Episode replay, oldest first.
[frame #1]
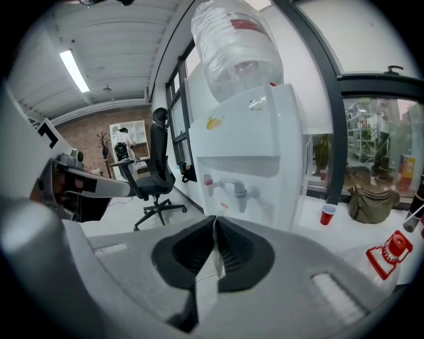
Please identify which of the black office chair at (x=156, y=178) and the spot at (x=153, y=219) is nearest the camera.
the black office chair at (x=156, y=178)

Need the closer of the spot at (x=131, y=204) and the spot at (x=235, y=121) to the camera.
the spot at (x=235, y=121)

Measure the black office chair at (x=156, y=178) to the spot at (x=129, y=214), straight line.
~1.067 m

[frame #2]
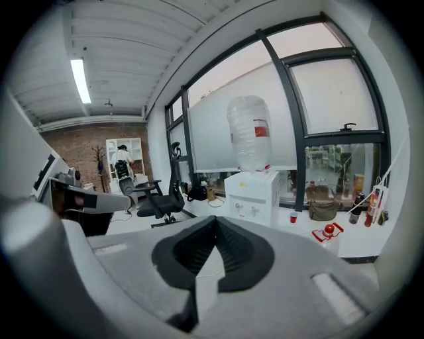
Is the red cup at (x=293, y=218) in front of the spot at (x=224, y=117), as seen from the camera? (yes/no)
yes

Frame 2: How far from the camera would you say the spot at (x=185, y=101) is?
~1.794 m

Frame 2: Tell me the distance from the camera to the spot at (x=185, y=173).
~2.347 m

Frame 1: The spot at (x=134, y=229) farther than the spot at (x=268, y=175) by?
~0.680 m

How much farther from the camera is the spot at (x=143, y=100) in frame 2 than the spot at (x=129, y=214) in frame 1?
1.044 m

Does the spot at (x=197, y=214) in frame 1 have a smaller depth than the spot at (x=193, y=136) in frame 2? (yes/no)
yes

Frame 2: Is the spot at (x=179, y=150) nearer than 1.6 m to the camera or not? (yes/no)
yes

